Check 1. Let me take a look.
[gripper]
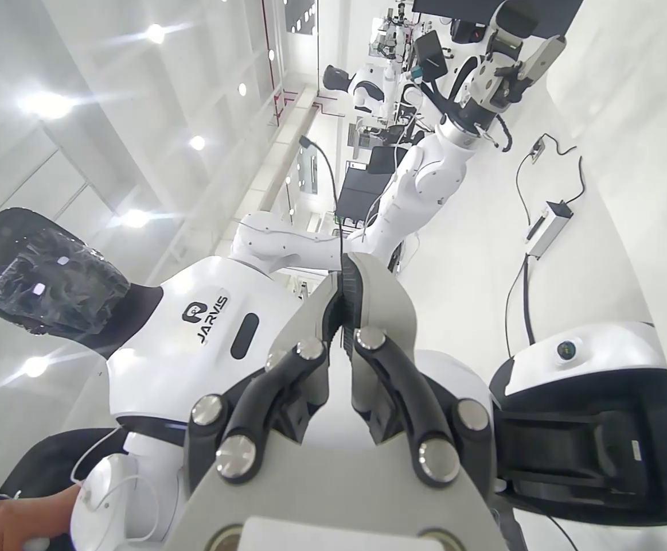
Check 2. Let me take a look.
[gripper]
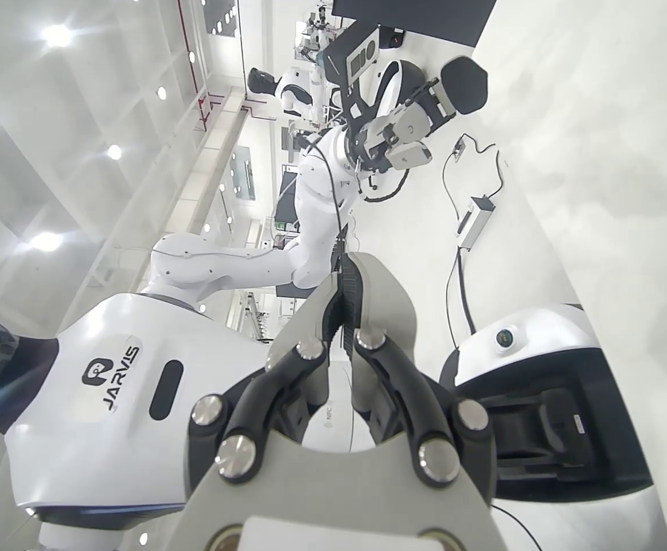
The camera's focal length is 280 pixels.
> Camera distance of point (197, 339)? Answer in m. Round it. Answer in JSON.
{"answer_m": 0.4}
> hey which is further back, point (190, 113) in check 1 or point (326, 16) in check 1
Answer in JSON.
{"answer": "point (326, 16) in check 1"}
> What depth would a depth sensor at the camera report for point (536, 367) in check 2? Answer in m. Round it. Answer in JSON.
{"answer_m": 0.7}
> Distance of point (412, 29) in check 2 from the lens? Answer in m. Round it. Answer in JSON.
{"answer_m": 1.3}
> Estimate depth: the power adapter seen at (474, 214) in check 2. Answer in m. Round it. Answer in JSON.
{"answer_m": 1.4}
